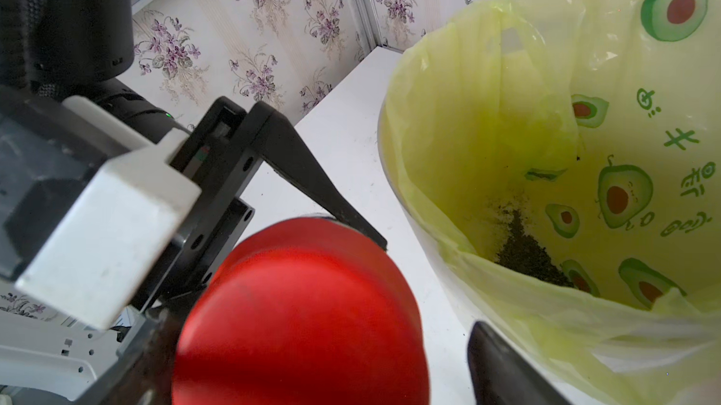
How big is the sideways gap from the hand to the yellow avocado-print bag at <502, 119>, and which way?
1) right: 20.0 centimeters
2) left: 20.0 centimeters
1
How far in the gripper's pointing direction does the yellow avocado-print bag at <502, 119> lie beyond the fingertips?
1) 58.6 centimeters
2) 27.5 centimeters
2
